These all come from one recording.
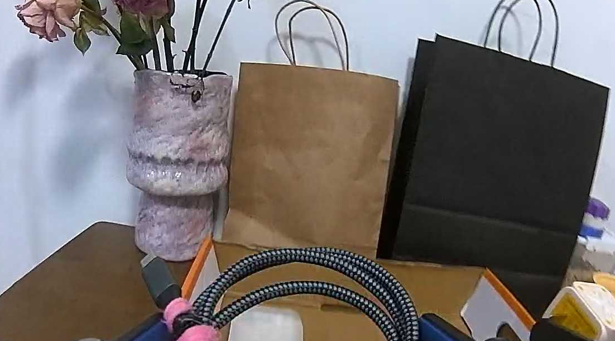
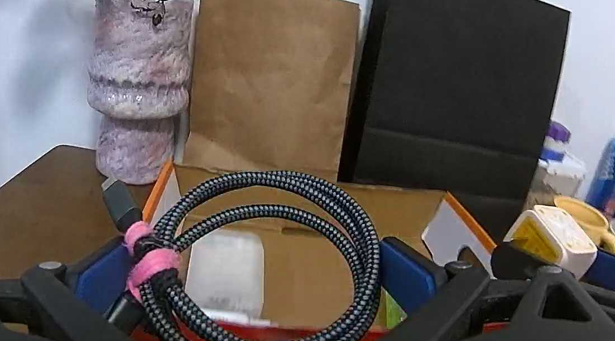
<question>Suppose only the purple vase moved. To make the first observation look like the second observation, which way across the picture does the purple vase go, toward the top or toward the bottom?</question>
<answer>toward the top</answer>
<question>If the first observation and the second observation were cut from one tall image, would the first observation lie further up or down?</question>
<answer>up</answer>
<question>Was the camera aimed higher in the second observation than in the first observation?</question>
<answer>no</answer>
